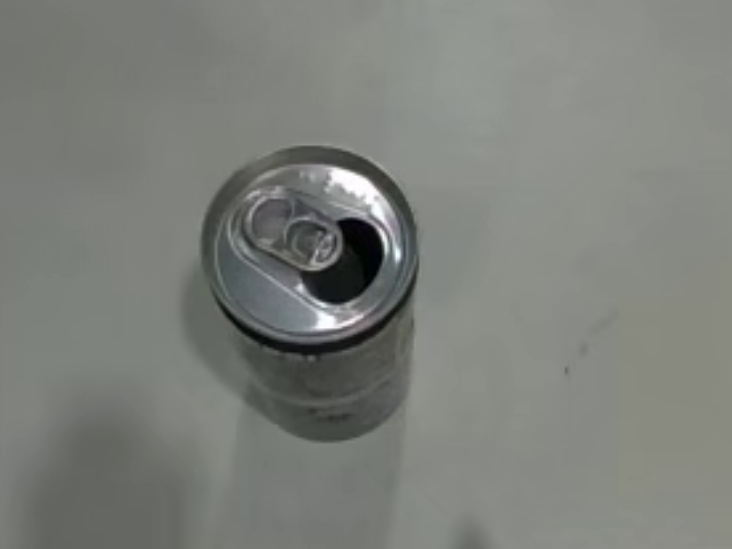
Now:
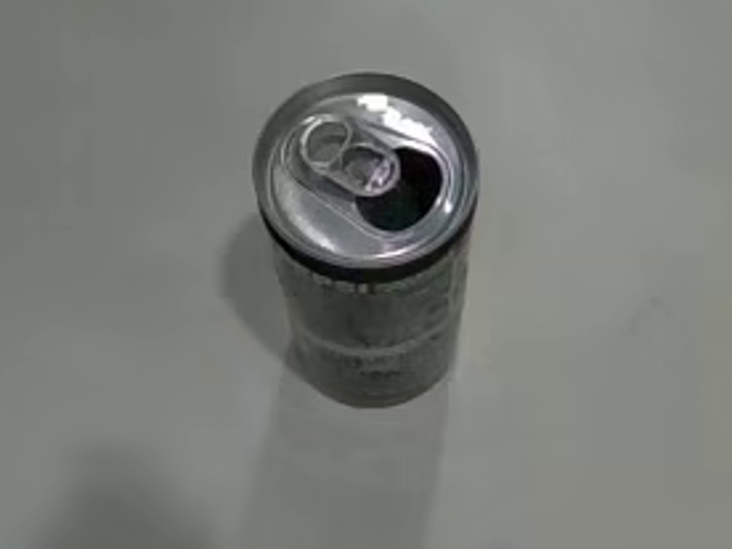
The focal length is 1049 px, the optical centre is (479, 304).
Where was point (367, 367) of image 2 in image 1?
[322, 413]
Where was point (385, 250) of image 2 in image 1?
[331, 323]
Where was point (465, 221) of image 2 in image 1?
[407, 289]
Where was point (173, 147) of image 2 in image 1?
[127, 185]
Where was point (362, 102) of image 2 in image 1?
[304, 173]
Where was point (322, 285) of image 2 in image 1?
[272, 355]
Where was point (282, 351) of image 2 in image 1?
[240, 391]
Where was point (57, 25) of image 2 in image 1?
[6, 62]
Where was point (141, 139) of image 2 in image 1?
[95, 178]
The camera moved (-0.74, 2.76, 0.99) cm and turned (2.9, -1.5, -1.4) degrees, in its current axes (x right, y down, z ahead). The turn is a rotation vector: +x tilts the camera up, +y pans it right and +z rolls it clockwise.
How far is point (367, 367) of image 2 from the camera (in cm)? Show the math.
Match in image 1: (322, 413)
Lens distortion: small
Corrected for the turn = (322, 413) rotated by (-2.9, 1.5, 1.4) degrees = (346, 463)
Shift in y = 463 − 367 = 96 px
Pixels from centre = 463 − 304 = 159 px
Depth = (focal length × move down − pixels from centre × move ahead) ÷ shift = (1049 × 2.76 − 159 × 0.99) ÷ 96 = (2895.24 − 157.41) ÷ 96 = 2737.83 ÷ 96 = 28.5 cm
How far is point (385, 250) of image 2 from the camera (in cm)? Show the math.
Match in image 1: (331, 323)
Lens distortion: small
Corrected for the turn = (331, 323) rotated by (-2.9, 1.5, 1.4) degrees = (358, 373)
Shift in y = 373 − 250 = 123 px
Pixels from centre = 373 − 304 = 69 px
Depth = (focal length × move down − pixels from centre × move ahead) ÷ shift = (1049 × 2.76 − 69 × 0.99) ÷ 123 = (2895.24 − 68.31) ÷ 123 = 2826.93 ÷ 123 = 23.0 cm
